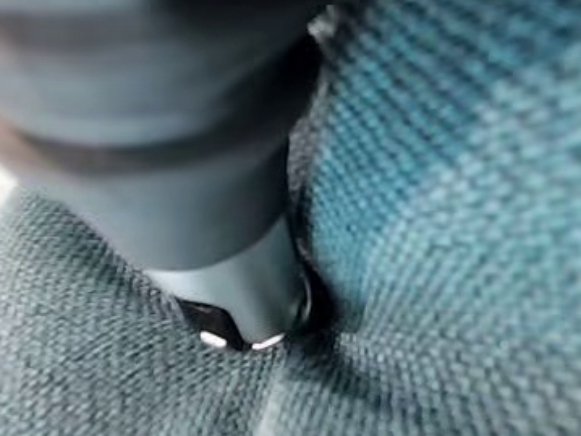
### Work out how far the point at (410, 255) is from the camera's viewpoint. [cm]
The camera is 8.2 centimeters from the point at (410, 255).

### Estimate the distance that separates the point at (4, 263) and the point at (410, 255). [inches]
Close to 3.1 inches.

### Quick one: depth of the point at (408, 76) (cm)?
Approximately 7.7 centimeters.

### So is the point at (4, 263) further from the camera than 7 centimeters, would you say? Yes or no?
Yes

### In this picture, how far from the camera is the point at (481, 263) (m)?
Roughly 0.073 meters from the viewpoint.

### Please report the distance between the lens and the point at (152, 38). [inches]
Estimated at 2.5 inches.

